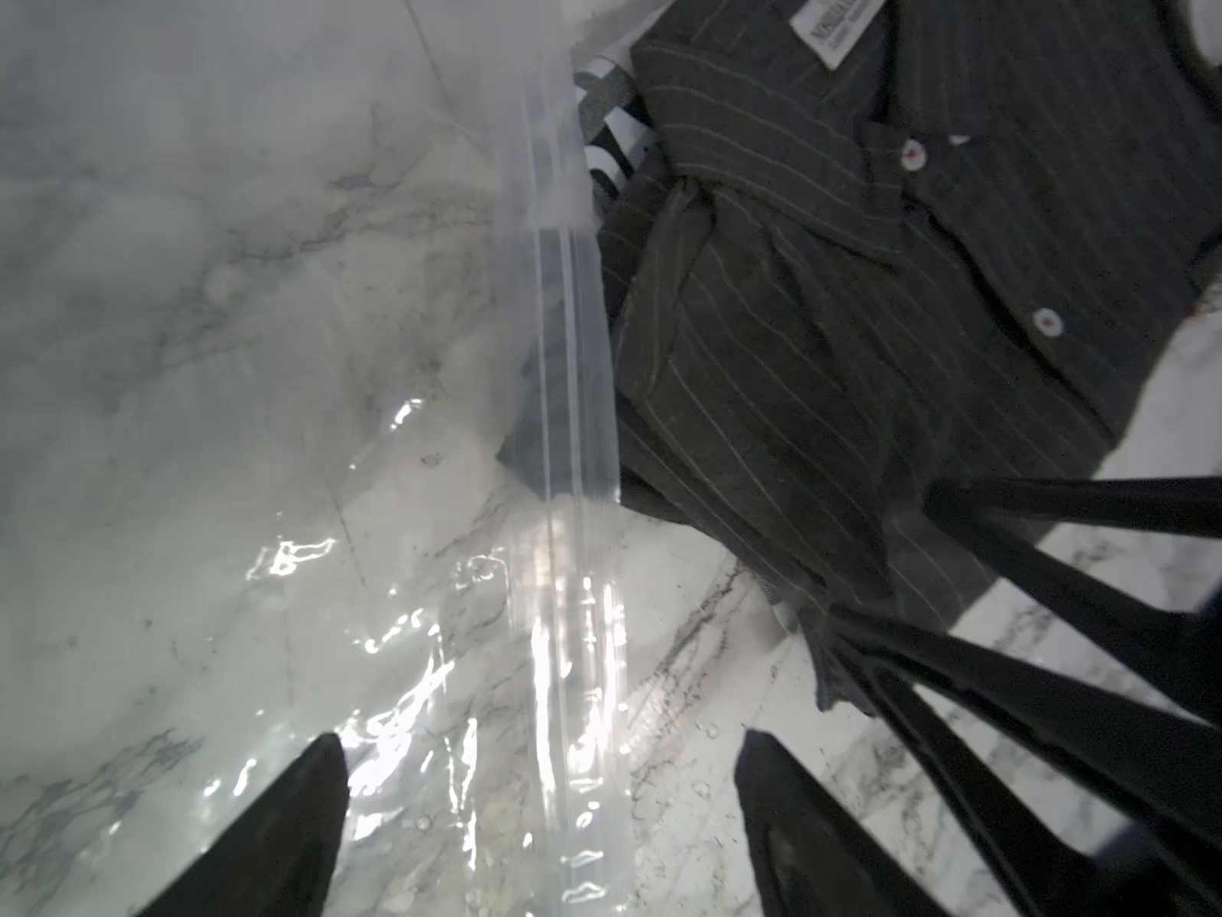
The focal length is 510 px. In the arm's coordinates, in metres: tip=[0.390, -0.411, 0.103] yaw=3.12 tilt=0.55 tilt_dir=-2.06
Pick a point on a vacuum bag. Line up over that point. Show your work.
Vacuum bag: pixel (421, 636)
Spot straight below the gripper: (468, 624)
Offset right in the picture ~ -0.016 m
Offset up in the picture ~ -0.002 m
Picture right, in the arm's axes = (cos(yaw), sin(yaw)) = (cos(3.12), sin(3.12)) = (-1.000, 0.022)
Picture up, in the arm's axes = (-sin(yaw), cos(yaw)) = (-0.022, -1.000)
Move = offset right * picture right + offset up * picture up = -0.016 * (-1.000, 0.022) + (-0.002) * (-0.022, -1.000) = (0.016, 0.002) m
Target = tip + move = (0.390, -0.411) + (0.016, 0.002) = (0.406, -0.409) m
Length of the move = sqrt(0.016**2 + 0.002**2) = 0.016 m
Already lined up (within 0.02 m)? 0.016 < 0.02, so yes
